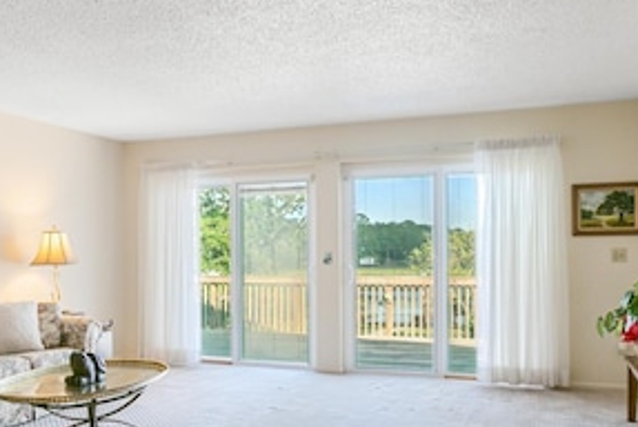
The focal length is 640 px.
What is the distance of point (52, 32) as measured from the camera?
10.9 feet

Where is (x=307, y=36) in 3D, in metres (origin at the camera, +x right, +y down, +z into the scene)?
(-0.07, -0.92, 3.53)

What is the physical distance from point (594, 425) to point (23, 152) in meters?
4.78

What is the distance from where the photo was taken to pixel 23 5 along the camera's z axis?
9.75ft

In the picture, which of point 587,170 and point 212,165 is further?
point 212,165

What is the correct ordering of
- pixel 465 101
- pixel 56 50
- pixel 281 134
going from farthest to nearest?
pixel 281 134, pixel 465 101, pixel 56 50

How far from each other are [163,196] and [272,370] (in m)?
2.04

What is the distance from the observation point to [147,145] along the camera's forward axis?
6.56m

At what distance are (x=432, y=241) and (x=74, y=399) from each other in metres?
3.52

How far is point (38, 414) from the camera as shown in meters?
4.21

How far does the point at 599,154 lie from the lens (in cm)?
532

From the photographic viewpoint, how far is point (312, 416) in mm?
4245

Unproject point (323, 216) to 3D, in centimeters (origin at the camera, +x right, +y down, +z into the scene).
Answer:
(3, 5, 595)

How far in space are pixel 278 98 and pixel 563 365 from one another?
3.10 meters

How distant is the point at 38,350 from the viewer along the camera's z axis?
4.44 metres

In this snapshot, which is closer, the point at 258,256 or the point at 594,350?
the point at 594,350

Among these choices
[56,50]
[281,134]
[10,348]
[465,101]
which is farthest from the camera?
[281,134]

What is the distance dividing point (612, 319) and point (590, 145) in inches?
68.7

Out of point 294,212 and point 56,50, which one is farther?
point 294,212

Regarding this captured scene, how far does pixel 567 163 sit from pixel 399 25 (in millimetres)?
2583

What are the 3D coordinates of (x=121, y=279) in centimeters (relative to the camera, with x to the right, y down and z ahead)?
(-206, 69, 645)

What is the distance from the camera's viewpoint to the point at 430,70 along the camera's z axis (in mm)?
4241

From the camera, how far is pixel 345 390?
5088 mm
